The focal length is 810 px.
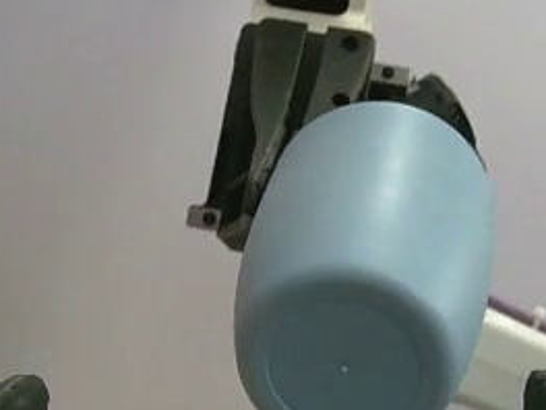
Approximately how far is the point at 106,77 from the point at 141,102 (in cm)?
4.7

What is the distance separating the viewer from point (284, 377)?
0.606 feet

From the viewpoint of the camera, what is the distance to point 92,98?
86.5cm

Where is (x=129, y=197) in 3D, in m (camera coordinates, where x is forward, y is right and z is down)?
(0.841, -0.147, -0.006)

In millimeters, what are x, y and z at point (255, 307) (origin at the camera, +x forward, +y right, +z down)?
(184, -4, 23)

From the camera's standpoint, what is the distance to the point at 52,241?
2.761ft

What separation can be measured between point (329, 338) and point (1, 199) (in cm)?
73.8

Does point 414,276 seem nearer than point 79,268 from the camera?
Yes

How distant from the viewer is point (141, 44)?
87.0 cm

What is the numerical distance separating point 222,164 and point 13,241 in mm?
547

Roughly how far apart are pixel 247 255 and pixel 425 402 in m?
0.060

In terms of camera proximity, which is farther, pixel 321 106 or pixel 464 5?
pixel 464 5

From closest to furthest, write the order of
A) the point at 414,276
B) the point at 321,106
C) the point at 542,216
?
the point at 414,276 < the point at 321,106 < the point at 542,216

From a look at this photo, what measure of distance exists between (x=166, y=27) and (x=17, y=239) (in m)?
0.269

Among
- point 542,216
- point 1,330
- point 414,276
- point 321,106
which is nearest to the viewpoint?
point 414,276

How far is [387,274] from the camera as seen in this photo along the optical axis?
0.577 ft

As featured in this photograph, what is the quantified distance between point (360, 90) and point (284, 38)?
42 millimetres

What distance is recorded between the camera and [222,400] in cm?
79.4

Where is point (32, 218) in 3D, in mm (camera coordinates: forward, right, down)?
(848, -247, 15)

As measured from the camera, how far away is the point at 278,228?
0.670ft

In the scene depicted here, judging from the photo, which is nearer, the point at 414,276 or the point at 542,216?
the point at 414,276

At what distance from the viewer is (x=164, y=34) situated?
868 millimetres

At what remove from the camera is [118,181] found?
84.6 cm
